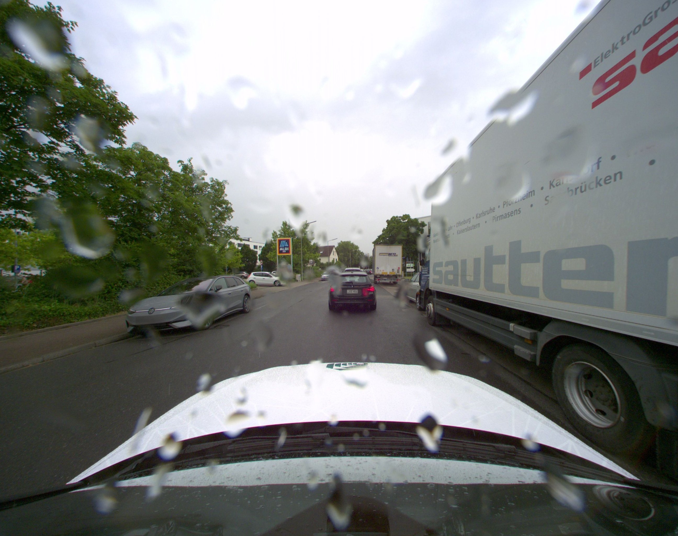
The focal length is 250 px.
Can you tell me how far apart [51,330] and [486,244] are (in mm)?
10836

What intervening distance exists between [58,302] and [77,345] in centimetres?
358

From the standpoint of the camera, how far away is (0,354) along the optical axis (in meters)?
5.06

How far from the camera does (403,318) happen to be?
25.3 ft

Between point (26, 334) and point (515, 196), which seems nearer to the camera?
point (515, 196)

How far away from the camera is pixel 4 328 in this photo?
6.23m

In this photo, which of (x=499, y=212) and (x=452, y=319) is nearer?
(x=499, y=212)

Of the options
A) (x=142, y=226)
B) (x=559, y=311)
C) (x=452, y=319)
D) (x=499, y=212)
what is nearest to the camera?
(x=559, y=311)

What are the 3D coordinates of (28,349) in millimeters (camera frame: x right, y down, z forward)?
(-6734, 1740, 5416)

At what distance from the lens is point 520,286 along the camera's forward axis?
3.04m

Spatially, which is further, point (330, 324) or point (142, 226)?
point (142, 226)

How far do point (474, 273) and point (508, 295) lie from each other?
0.96 metres

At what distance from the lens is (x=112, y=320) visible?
8.35 meters

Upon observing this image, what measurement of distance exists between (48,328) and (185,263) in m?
9.17

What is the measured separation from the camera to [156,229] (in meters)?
11.9

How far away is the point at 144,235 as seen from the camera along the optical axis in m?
11.2

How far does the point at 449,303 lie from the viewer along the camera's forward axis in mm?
5495

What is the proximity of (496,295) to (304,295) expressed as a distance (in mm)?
12966

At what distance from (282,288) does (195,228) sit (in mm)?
10959

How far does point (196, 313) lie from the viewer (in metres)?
6.74

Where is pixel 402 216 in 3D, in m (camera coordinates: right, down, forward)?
(13.07, -11.05, 56.66)

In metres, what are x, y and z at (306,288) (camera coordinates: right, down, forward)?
(-3.23, 1.91, 22.32)

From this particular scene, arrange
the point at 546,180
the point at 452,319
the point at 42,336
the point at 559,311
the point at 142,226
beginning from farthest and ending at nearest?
the point at 142,226 → the point at 42,336 → the point at 452,319 → the point at 546,180 → the point at 559,311
